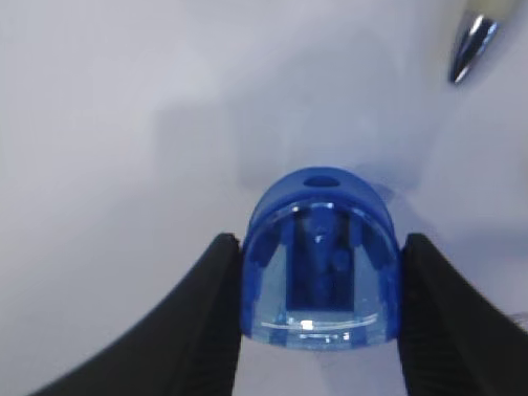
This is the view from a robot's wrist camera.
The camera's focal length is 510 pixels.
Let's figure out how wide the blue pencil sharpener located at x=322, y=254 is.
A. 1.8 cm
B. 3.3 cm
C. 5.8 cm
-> B
